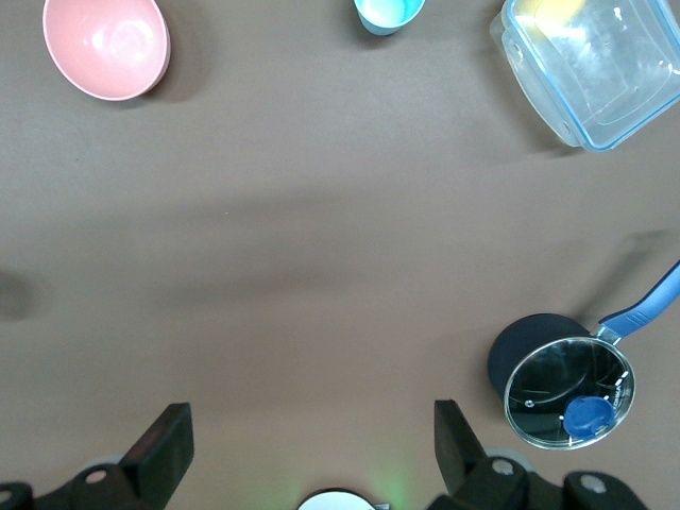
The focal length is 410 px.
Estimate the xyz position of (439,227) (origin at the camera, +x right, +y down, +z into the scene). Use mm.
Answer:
(131, -39, 559)

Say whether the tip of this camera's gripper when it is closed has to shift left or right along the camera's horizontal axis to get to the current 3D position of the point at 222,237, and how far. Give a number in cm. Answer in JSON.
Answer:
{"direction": "left", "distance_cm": 15.5}

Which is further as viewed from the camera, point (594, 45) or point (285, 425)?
point (285, 425)

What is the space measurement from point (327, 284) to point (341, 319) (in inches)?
2.26

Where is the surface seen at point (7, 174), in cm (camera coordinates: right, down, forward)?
(-44.7, -10.9, 54.4)

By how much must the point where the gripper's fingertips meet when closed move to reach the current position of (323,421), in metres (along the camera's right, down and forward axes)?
(-0.019, 0.200, 0.484)

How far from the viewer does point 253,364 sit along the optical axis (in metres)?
0.621

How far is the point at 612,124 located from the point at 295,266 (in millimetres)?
423

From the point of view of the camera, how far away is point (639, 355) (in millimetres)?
608

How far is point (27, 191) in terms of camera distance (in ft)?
1.806

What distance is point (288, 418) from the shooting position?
0.647 metres

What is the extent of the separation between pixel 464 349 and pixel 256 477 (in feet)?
1.327

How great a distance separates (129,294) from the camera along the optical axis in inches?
23.29

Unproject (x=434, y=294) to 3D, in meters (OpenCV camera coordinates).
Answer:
(0.130, 0.054, 0.586)

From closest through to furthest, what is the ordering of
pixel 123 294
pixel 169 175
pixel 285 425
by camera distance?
1. pixel 169 175
2. pixel 123 294
3. pixel 285 425

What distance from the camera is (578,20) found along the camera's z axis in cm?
43.9

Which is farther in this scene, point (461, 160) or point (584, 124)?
point (461, 160)

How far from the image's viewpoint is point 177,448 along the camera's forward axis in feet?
0.447

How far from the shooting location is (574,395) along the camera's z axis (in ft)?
1.913

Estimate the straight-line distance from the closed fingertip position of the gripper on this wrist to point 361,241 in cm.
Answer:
41.1

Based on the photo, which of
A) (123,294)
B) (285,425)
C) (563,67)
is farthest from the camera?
(285,425)

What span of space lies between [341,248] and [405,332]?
158 mm

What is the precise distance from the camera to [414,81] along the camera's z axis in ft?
1.667

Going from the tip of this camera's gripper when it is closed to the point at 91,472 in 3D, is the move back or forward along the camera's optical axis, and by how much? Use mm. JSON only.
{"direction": "back", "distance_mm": 60}

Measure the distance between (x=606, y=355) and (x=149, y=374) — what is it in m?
0.657

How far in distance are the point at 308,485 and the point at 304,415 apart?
0.137 m

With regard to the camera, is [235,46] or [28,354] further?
[28,354]
